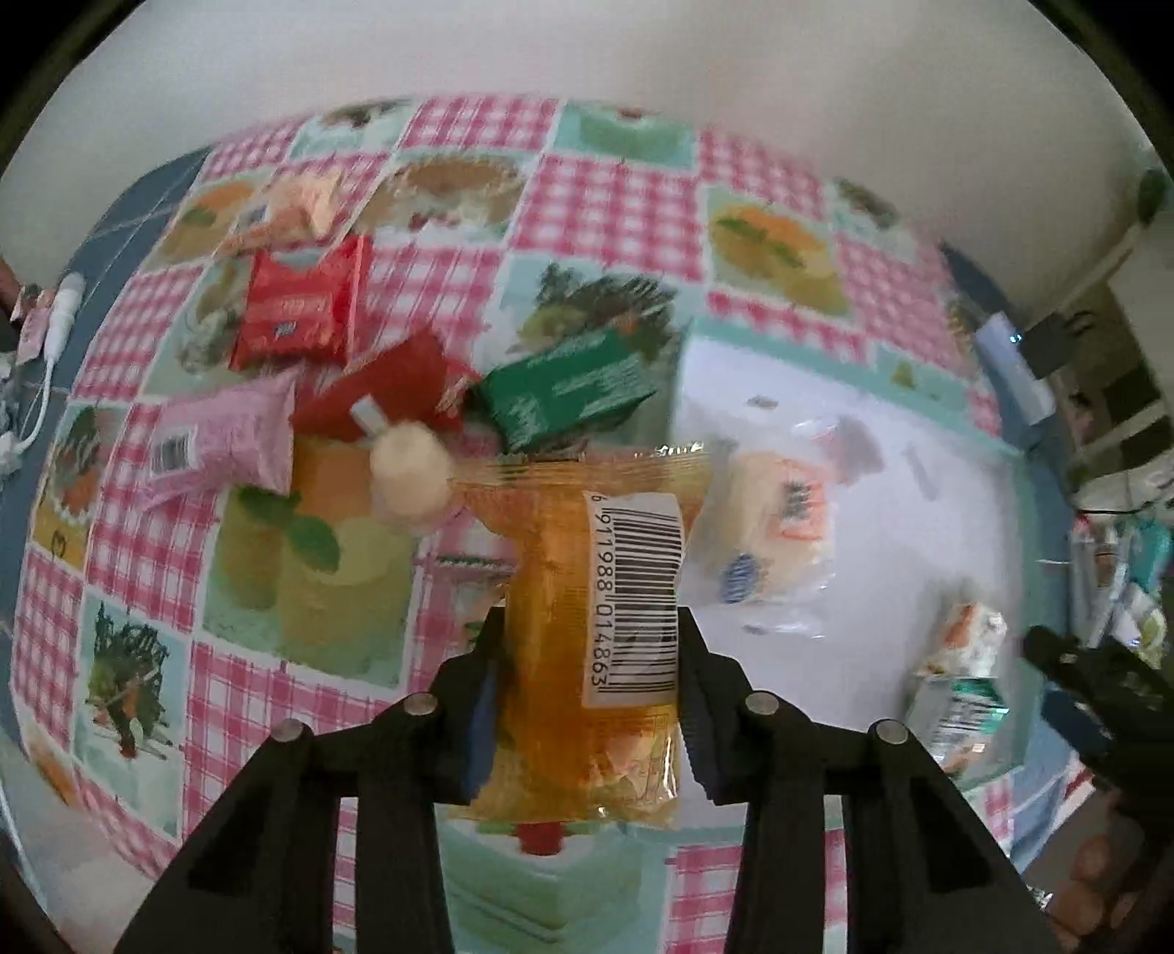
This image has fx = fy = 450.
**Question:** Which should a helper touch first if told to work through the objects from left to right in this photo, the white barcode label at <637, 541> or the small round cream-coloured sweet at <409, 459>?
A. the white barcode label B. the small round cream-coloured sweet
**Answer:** B. the small round cream-coloured sweet

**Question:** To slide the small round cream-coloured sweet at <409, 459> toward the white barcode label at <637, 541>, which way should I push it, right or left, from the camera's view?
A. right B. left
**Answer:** A. right

